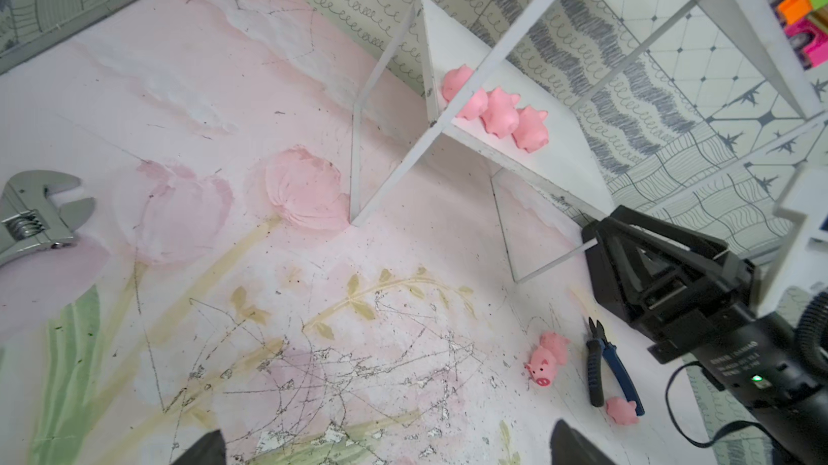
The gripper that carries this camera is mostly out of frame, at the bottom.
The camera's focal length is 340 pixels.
> Which way and how far, horizontally and vertically, to line the fingers up with the wrench at column 16, row 225?
Left 24.8 cm, up 0.4 cm.
> How far back from the lens is the wrench at column 16, row 225?
22.7 cm.
